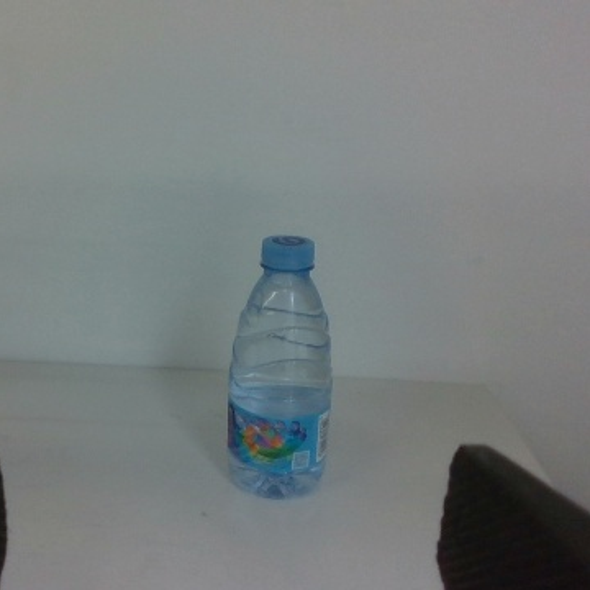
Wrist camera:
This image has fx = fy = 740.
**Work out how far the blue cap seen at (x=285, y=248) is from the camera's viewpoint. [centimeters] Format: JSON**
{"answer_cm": 43.9}

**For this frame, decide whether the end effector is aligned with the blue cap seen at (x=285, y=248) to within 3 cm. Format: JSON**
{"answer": false}

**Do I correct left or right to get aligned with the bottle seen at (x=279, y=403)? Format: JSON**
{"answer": "right"}

